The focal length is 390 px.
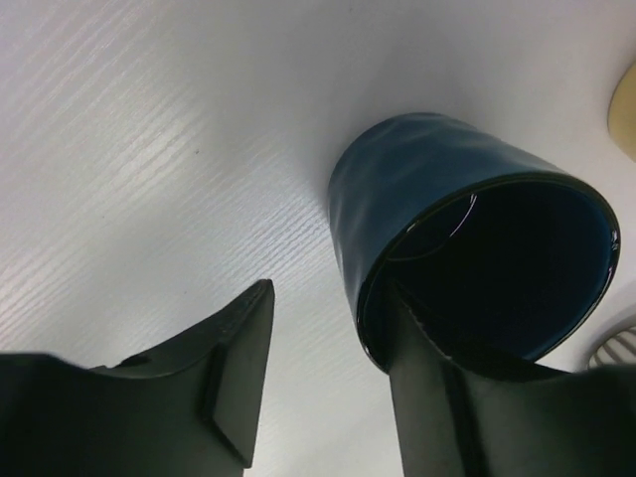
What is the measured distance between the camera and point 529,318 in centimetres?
15.3

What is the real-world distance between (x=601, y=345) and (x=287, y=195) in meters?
0.265

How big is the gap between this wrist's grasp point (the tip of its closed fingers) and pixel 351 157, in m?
0.060

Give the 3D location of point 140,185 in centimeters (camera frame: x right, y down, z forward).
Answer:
(-8.3, -2.4, 17.6)

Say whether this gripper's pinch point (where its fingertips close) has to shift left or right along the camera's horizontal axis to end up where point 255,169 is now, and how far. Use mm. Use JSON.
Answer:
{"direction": "left", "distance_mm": 32}

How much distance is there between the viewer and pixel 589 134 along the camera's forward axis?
0.202 meters

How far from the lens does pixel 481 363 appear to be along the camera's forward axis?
0.070 m

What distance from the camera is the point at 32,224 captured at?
176 mm

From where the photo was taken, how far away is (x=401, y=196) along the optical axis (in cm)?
11.9

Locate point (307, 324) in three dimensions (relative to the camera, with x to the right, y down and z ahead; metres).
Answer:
(-0.009, 0.052, 0.235)

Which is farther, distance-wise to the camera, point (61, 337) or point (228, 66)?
point (61, 337)

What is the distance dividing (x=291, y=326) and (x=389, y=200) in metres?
0.134

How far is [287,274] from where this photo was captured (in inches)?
8.43

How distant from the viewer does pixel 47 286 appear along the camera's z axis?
19.3 centimetres

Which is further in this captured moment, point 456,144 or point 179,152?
point 179,152

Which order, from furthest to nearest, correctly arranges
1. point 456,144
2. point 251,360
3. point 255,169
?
point 255,169 > point 456,144 > point 251,360

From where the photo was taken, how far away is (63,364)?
0.124ft

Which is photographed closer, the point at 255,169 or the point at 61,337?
the point at 255,169

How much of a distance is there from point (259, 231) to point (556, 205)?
0.131 metres

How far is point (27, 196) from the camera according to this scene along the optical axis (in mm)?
170

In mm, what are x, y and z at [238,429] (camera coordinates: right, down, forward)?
(-20, 46, 92)

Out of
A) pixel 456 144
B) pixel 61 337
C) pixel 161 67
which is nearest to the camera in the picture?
pixel 456 144

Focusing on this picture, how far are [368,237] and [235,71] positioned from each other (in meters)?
0.093

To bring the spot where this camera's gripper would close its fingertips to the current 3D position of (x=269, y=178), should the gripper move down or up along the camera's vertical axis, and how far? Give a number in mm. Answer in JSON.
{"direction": "up", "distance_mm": 48}

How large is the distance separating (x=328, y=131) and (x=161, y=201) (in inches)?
3.32

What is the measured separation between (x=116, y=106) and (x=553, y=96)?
0.200m

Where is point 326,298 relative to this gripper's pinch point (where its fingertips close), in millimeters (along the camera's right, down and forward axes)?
(1, 16, 78)
